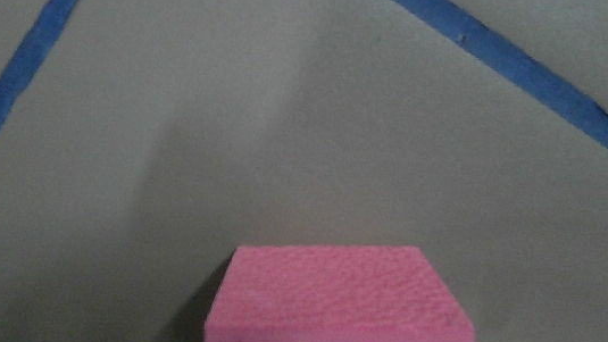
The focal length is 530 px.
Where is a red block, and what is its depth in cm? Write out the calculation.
Location: (317, 327)
Opposite edges: (205, 329), (473, 329)
Size in pixels = 473 − 205 = 268 px
Actual size ≈ 5.9 cm
Distance from the camera = focal length × actual size ÷ size in pixels = 530 × 5.9 ÷ 268 = 11.7 cm
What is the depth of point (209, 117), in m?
0.171
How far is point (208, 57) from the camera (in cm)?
16.9
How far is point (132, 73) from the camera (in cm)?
17.0
